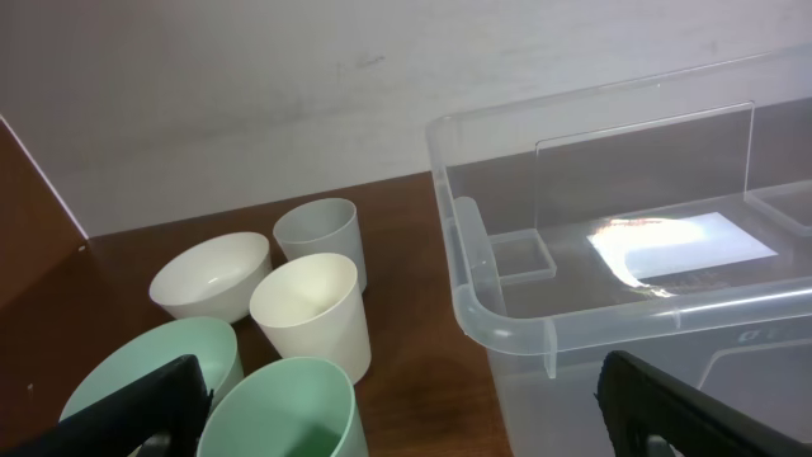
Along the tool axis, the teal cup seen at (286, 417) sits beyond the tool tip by 0.094 metres.
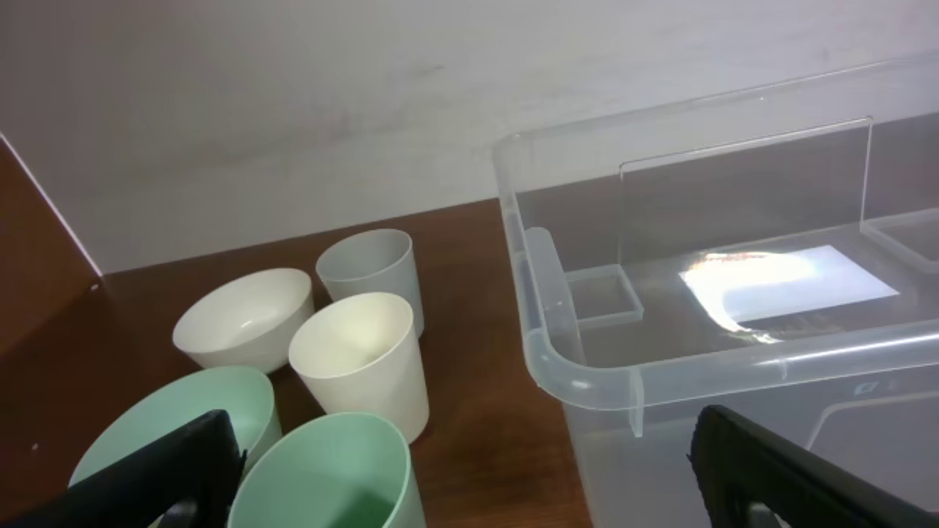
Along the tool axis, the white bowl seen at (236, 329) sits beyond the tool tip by 0.306 metres.
